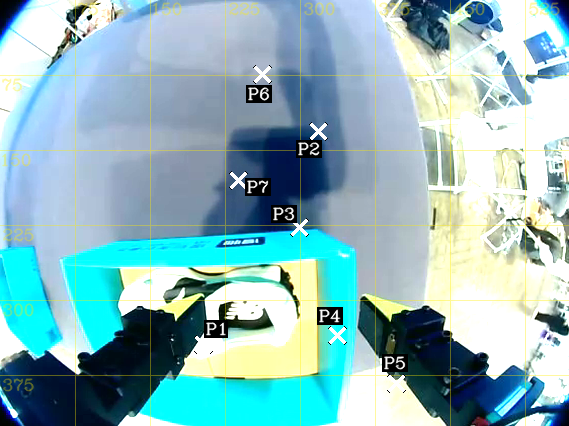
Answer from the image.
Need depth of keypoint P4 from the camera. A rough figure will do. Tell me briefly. The scene depth at keypoint P4 is 225 mm.
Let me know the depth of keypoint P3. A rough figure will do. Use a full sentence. In this image, the depth of keypoint P3 is roughly 327 mm.
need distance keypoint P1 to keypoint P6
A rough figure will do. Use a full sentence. distance from keypoint P1 to keypoint P6 is roughly 420 mm
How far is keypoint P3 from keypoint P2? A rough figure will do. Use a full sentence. The 3D distance between keypoint P3 and keypoint P2 comes to 157 mm.
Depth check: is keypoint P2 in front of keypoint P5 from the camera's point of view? yes
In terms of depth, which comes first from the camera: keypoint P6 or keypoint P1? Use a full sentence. Between keypoint P6 and keypoint P1, the one more in the foreground is keypoint P1.
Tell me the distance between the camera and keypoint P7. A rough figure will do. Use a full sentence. Looking through the camera, keypoint P7 is about 318 mm away.
